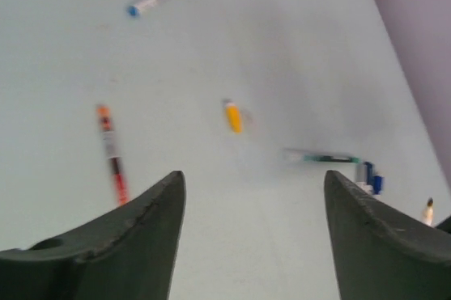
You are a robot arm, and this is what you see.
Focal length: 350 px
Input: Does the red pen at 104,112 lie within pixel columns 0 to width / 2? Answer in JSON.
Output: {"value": "yes"}
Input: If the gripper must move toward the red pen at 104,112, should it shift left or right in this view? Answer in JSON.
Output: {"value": "left"}
